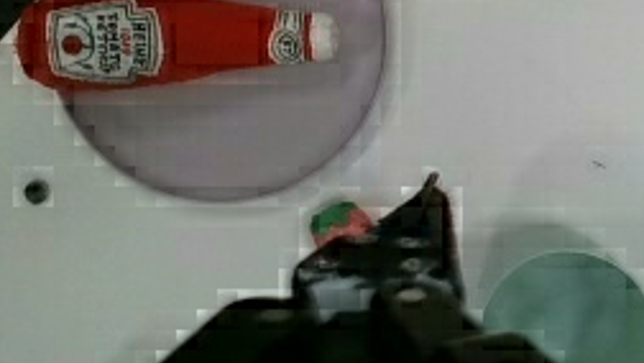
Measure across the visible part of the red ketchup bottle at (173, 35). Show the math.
Real span ≈ 21.0 cm
Endpoints: (16, 42), (335, 28)
Span in the image = √((335 − 16)² + (42 − 28)²) = 319 px
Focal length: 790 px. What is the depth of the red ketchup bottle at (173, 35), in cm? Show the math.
Depth = focal length × real span / span in the image = 790 × 21.0 / 319 = 52.0 cm
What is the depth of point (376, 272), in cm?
12.1
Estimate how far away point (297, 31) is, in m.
0.547
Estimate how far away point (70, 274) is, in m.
0.593
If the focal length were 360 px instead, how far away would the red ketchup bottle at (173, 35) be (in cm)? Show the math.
Depth = focal length × real span / span in the image = 360 × 21.0 / 319 = 23.7 cm
